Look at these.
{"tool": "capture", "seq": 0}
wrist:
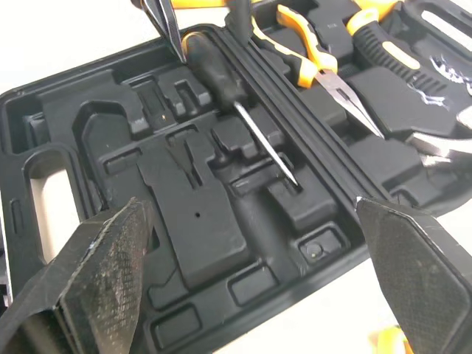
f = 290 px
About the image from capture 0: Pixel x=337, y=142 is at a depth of seven inches.
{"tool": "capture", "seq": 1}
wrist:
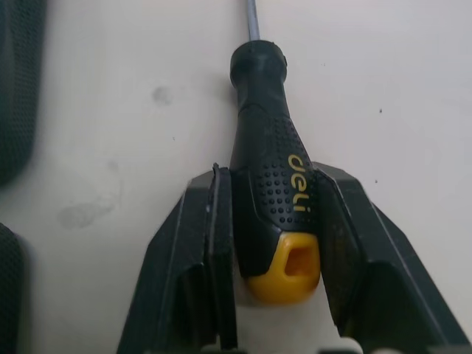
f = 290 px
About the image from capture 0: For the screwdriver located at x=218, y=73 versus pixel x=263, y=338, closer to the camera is pixel x=263, y=338.
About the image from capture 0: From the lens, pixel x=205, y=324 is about six inches away.
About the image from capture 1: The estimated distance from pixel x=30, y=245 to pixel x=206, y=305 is three inches.
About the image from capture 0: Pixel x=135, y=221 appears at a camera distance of three inches.
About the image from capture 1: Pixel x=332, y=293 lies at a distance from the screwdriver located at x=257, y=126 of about two inches.
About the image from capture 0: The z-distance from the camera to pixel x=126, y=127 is nine inches.
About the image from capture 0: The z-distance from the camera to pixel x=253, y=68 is nine inches.
